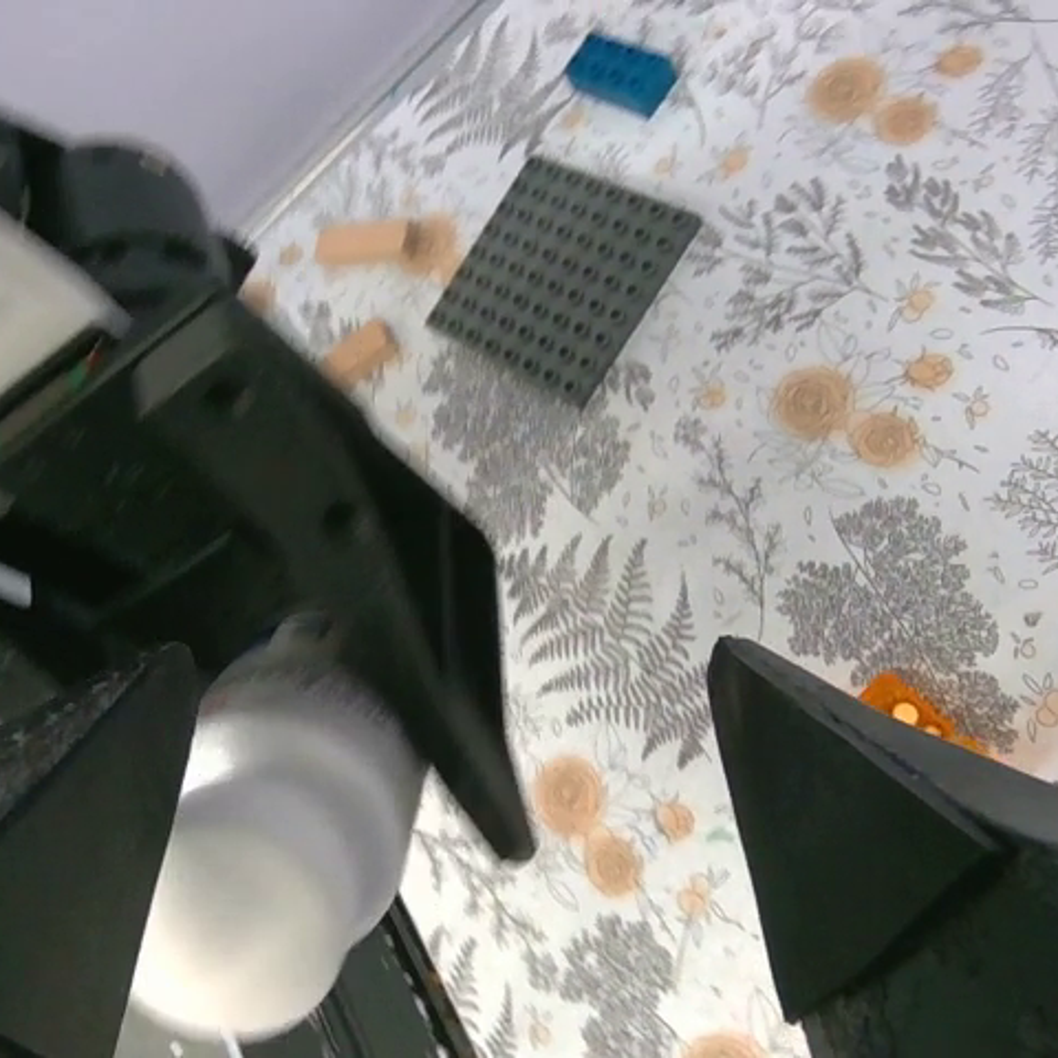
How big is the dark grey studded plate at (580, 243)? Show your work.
Actual size ≈ 12.3 cm
Edge pixels: (507, 362), (617, 186)
Size in pixels = sqrt((617 - 507)^2 + (362 - 186)^2) = 208 px
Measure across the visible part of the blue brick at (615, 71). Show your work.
Actual size ≈ 6.3 cm
Edge pixels: (574, 57), (668, 91)
Size in pixels = sqrt((668 - 574)^2 + (91 - 57)^2) = 100 px
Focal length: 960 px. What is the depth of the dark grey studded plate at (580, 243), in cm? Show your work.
Depth = focal length * actual size / size in pixels = 960 * 12.3 / 208 = 56.8 cm
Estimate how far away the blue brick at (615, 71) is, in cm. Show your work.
Depth = focal length * actual size / size in pixels = 960 * 6.3 / 100 = 60.5 cm
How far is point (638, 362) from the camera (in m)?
0.539
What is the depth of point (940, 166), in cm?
48.4
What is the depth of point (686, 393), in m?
0.521
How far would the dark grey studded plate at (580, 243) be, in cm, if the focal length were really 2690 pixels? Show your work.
Depth = focal length * actual size / size in pixels = 2690 * 12.3 / 208 = 159.1 cm
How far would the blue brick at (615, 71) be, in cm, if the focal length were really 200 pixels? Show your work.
Depth = focal length * actual size / size in pixels = 200 * 6.3 / 100 = 12.6 cm
